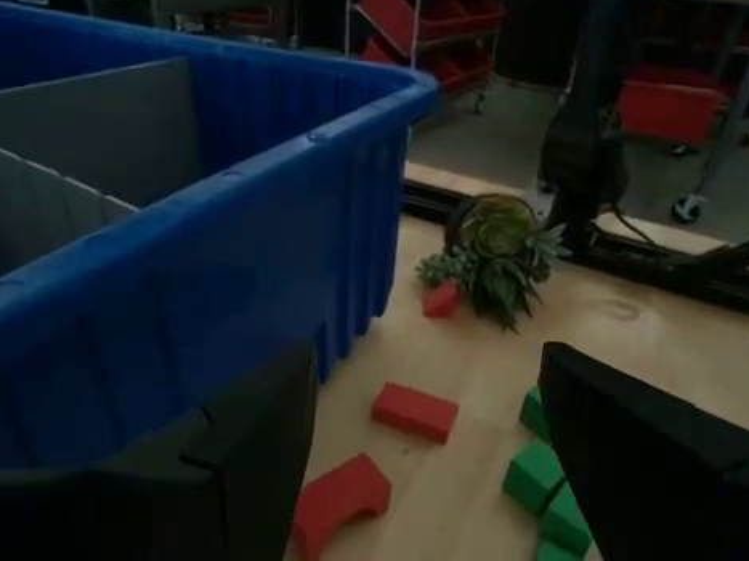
> If a scanner read the photo column by column starting from the right, which would it reach first: the red block @ <421, 414> or the green block @ <534, 475>?
the green block
> From the camera's view, a person staring at the red block @ <421, 414> hears 'look at the green block @ <534, 475>'. Which way do they turn, left or right?
right
> Is the gripper's horizontal pixel coordinate larger or smaller than the plant @ <499, 255>'s, when x is measured from the left edge of the camera image?
smaller
> If the image is covered over from the top downward, is the red block @ <421, 414> hidden before the plant @ <499, 255>?
no
